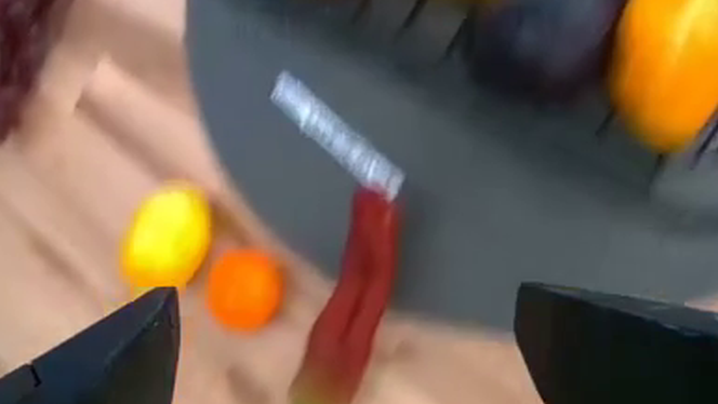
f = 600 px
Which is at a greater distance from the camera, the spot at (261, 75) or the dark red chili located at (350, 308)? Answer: The spot at (261, 75), I'd say.
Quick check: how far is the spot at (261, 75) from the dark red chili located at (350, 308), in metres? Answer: My estimate is 0.153 metres.
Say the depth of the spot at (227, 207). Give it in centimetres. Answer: Depth: 36.3 centimetres.
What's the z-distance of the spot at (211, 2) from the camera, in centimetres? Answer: That's 37.8 centimetres.
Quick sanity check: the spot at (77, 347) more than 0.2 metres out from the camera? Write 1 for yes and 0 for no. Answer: 0
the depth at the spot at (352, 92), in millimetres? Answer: Maybe 342 millimetres.
